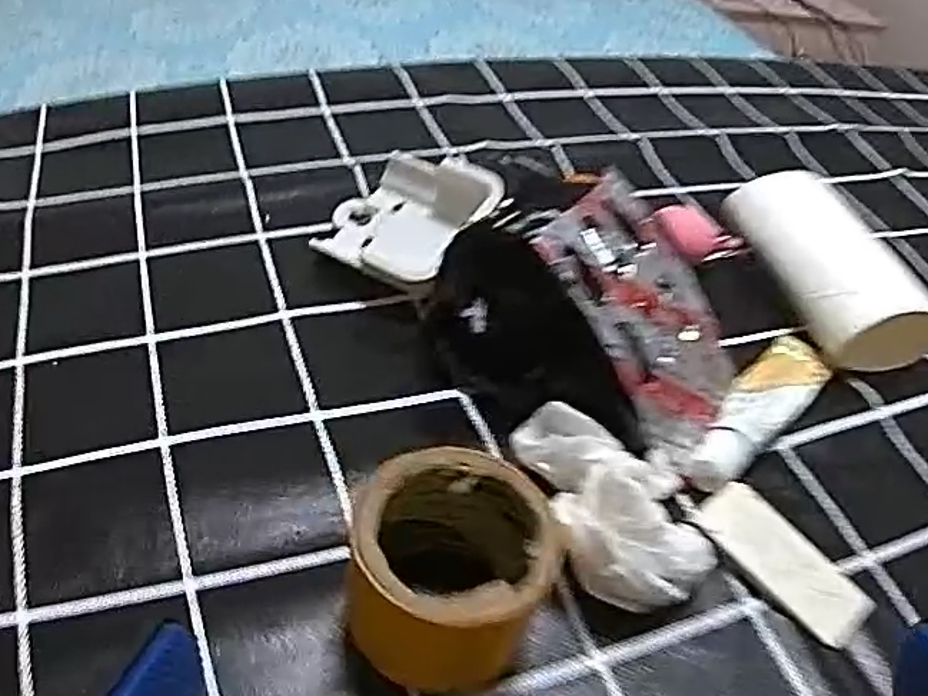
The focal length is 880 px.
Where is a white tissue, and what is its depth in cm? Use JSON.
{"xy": [634, 556], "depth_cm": 21.8}
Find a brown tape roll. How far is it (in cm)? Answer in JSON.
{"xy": [458, 543], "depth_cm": 22.0}
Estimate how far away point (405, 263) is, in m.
0.302
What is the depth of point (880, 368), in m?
0.325
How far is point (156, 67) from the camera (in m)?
1.053
